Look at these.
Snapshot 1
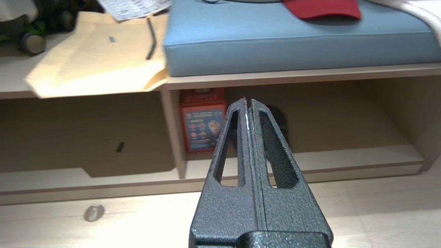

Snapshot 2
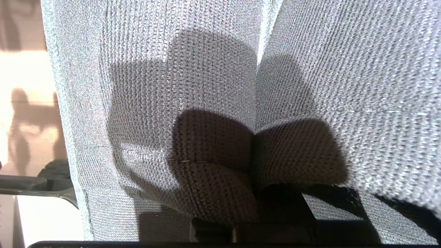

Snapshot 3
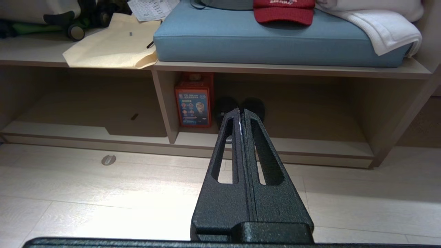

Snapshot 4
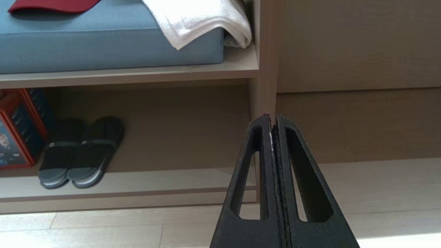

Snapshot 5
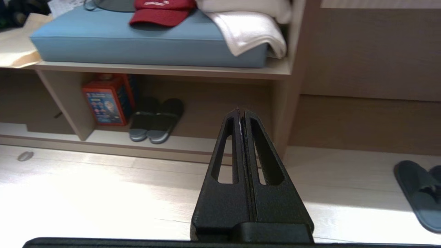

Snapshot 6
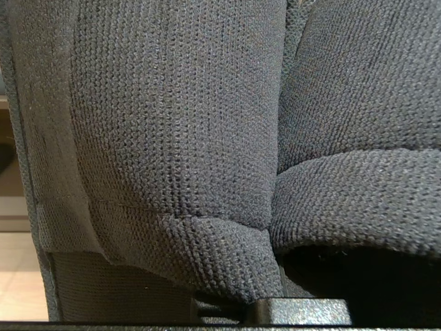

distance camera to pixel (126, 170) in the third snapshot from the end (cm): 92.3
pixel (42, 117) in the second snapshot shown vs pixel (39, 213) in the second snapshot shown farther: pixel (42, 117) in the second snapshot shown
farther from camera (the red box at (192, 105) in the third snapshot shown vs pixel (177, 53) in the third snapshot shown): red box at (192, 105) in the third snapshot shown
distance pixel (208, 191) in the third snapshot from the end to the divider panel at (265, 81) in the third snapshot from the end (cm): 36.2
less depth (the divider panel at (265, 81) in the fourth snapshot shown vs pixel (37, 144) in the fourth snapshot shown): divider panel at (265, 81) in the fourth snapshot shown
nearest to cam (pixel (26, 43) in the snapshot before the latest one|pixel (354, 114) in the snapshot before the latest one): pixel (26, 43) in the snapshot before the latest one
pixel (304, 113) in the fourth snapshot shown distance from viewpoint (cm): 116.4
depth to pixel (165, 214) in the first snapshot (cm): 80.3
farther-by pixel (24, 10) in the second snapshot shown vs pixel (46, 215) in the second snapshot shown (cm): 21.4
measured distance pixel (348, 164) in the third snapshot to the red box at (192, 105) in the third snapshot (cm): 66.0
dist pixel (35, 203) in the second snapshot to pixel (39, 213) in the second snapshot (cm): 1.5
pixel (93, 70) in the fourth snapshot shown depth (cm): 65.3
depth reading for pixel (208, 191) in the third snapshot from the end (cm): 85.5
